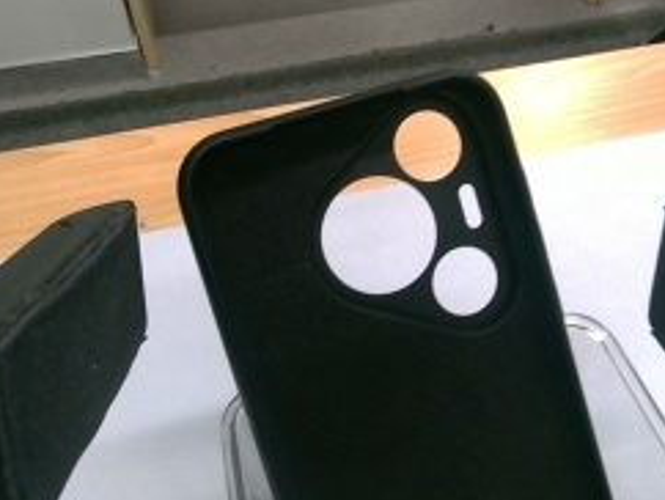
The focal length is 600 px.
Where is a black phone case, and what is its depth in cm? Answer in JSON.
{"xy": [413, 402], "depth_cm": 14.5}
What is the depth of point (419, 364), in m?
0.145
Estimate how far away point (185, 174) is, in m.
0.130
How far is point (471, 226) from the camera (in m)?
0.150
